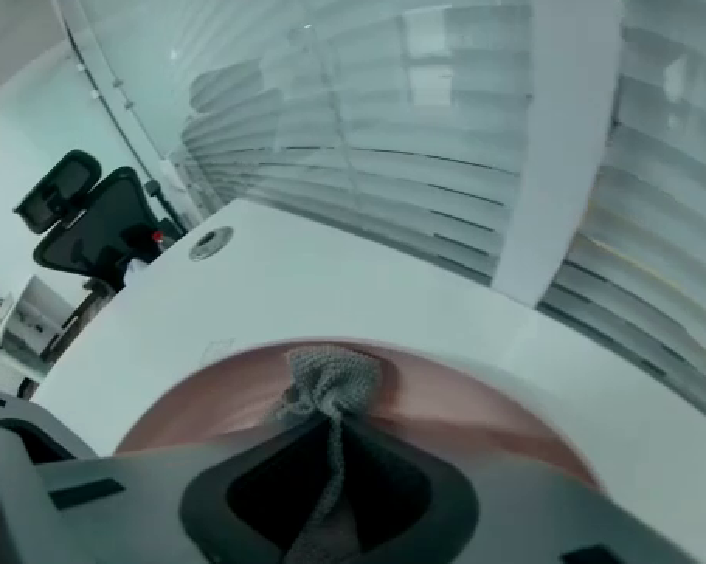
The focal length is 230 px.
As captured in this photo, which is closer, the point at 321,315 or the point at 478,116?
the point at 478,116

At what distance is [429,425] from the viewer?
10.2 centimetres

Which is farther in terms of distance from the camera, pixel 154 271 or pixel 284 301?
pixel 154 271

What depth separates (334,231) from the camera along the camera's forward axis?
21.6cm

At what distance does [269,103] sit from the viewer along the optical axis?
0.656 ft

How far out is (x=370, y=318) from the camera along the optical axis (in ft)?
0.480

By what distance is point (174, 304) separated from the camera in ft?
0.663

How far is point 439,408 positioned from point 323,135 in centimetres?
22.7

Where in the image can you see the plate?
[463,406]

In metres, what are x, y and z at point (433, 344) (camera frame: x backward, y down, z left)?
(-0.126, 0.035, -0.045)

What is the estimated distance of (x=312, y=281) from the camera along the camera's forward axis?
7.06 inches

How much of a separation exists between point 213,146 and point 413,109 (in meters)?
0.396

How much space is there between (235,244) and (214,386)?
175mm

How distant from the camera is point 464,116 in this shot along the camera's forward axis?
0.112 meters

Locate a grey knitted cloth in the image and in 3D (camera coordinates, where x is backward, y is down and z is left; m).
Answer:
(332, 381), at (-0.105, 0.047, 0.009)

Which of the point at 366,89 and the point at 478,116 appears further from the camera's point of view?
the point at 366,89

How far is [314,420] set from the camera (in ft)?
0.310

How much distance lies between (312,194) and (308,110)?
0.332ft

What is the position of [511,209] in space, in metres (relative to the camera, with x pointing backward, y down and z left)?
(-0.127, -0.045, -0.096)
